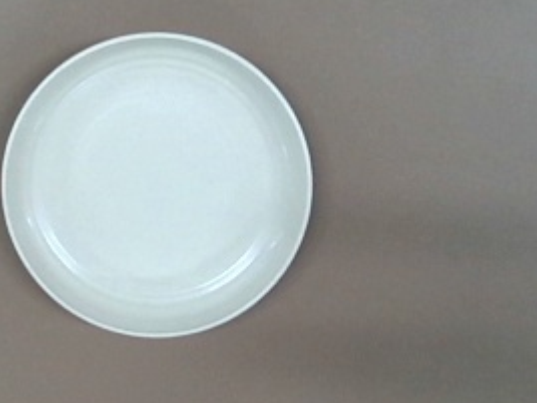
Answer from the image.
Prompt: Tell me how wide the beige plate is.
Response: 20.0 cm

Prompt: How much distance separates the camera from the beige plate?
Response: 51.7 cm

